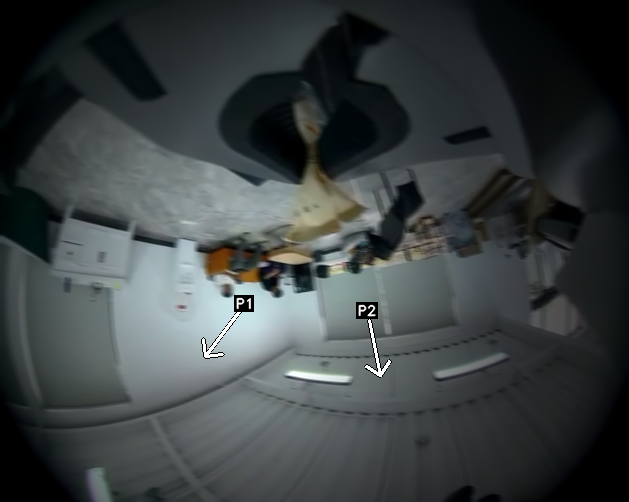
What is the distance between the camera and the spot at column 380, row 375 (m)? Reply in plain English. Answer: 2.20 metres from the camera.
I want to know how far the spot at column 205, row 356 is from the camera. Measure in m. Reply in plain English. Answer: Looks like 2.01 metres.
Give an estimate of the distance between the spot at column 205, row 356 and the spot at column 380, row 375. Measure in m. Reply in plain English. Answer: My estimate is 3.23 metres.
